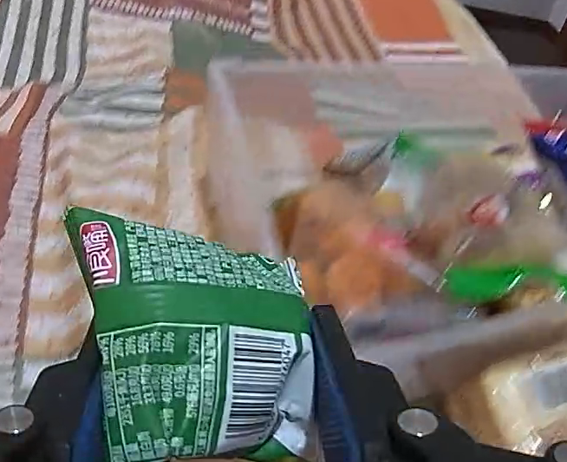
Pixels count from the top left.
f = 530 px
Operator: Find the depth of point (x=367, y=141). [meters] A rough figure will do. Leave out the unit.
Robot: 0.33
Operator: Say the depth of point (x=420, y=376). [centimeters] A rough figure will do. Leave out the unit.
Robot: 19
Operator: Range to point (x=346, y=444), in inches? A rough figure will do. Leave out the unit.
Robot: 3
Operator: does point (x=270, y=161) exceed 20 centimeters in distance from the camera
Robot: Yes
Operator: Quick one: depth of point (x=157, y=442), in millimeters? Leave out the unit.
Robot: 94
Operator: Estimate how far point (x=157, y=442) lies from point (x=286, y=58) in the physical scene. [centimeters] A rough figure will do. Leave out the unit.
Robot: 47
